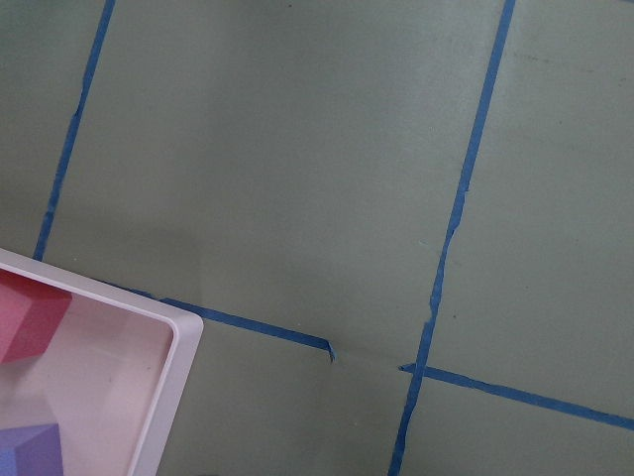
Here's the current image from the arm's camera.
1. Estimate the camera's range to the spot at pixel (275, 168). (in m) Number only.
0.460
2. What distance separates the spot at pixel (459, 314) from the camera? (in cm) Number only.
44.0
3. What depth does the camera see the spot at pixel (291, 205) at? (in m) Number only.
0.457
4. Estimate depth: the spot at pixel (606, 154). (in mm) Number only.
445
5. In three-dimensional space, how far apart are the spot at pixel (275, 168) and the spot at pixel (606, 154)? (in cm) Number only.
32.4
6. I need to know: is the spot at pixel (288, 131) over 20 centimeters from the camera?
yes
